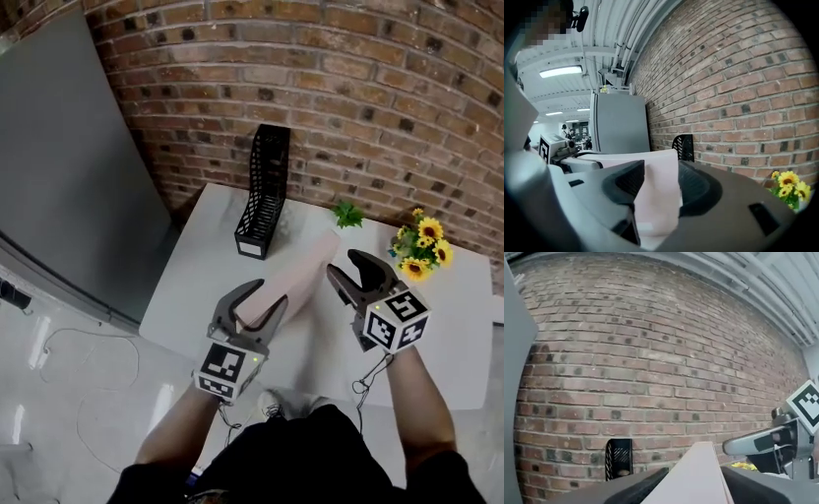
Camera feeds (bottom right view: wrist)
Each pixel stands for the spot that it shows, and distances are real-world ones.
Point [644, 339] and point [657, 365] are 6.2 inches apart.
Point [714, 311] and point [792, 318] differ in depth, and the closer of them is point [714, 311].
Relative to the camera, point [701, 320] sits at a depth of 32.1 inches.
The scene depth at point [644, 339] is 25.5 inches.
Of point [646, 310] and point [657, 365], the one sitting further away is point [646, 310].
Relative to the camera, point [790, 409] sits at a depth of 4.6 inches.
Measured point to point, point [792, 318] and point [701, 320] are 62.3 inches apart.
